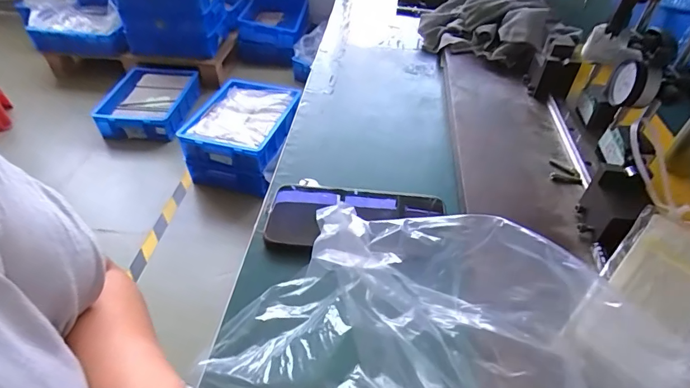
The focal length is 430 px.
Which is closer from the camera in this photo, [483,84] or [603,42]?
[603,42]

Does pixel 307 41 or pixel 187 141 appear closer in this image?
pixel 187 141

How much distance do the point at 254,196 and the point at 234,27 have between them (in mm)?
1206

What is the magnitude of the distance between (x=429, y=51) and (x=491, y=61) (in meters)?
0.12

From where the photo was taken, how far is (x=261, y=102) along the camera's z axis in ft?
5.38

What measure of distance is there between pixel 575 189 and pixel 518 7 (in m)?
0.31

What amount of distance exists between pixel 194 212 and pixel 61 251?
1.28 m

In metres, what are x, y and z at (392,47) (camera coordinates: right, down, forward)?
(0.077, -0.241, 0.699)

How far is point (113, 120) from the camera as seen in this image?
1.74 meters

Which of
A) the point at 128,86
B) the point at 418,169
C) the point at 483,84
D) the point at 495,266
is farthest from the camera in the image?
the point at 128,86

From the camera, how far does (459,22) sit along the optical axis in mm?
652

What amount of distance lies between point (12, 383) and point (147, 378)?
69 mm

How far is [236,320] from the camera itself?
1.018 ft

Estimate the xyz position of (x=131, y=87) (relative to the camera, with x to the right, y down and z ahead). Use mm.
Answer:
(-980, -488, 1952)

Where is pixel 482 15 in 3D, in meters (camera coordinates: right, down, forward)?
(0.198, -0.257, 0.614)

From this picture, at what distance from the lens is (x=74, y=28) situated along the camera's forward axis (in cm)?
206.7

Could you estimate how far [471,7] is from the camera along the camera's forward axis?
630 millimetres

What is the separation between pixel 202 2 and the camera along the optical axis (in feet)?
6.70

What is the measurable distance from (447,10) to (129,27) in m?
1.89

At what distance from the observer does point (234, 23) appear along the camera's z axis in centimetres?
228.0

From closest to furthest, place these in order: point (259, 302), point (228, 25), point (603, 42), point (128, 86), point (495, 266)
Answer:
point (495, 266)
point (259, 302)
point (603, 42)
point (128, 86)
point (228, 25)

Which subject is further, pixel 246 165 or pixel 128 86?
pixel 128 86

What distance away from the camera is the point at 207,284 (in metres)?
1.20
